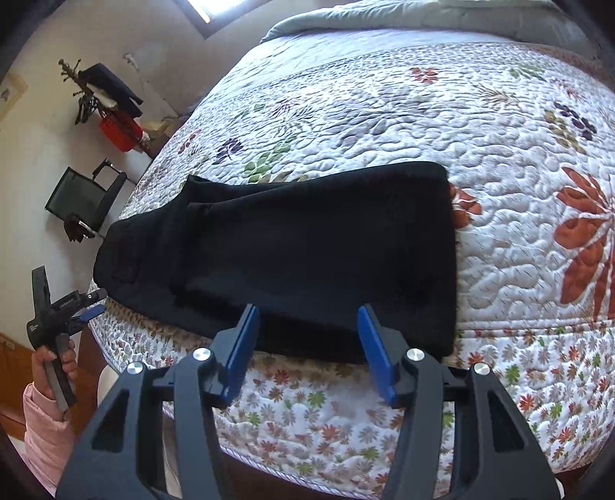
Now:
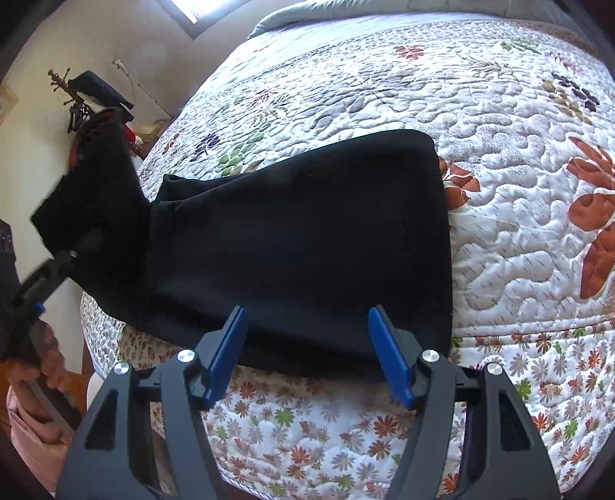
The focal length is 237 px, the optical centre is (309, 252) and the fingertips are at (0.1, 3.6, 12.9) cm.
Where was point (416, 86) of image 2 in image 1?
[432, 114]
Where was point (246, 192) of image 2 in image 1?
[274, 203]
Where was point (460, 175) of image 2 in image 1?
[466, 200]
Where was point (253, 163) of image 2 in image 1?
[281, 173]
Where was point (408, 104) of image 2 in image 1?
[425, 131]
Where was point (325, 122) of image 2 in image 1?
[350, 142]
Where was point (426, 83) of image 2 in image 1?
[441, 111]
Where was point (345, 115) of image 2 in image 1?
[369, 137]
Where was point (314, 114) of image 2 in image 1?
[340, 132]
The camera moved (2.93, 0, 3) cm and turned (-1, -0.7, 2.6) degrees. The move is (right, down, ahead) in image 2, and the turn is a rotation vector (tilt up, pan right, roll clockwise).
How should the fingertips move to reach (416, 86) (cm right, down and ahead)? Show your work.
Same point in image 1: (432, 114)
Lens distortion: too large to triangulate
Estimated depth: about 19.4 cm
Right of the camera: about 11.9 cm
Down from the camera: about -18.4 cm
From the fingertips = (right, down, depth) - fingertips = (11.9, -18.4, 19.4) - (0.1, 3.6, 12.9) = (11.8, -22.0, 6.5) cm
Would the fingertips close on that exact spot? no
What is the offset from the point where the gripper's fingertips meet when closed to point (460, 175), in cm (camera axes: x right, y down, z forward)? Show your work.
Same point in image 1: (466, 200)
Lens distortion: too large to triangulate
Estimated depth: about 13.5 cm
Right of the camera: about 10.6 cm
Down from the camera: about -5.5 cm
From the fingertips = (right, down, depth) - fingertips = (10.6, -5.5, 13.5) - (0.1, 3.6, 12.9) = (10.5, -9.1, 0.6) cm
Would the fingertips close on that exact spot? no
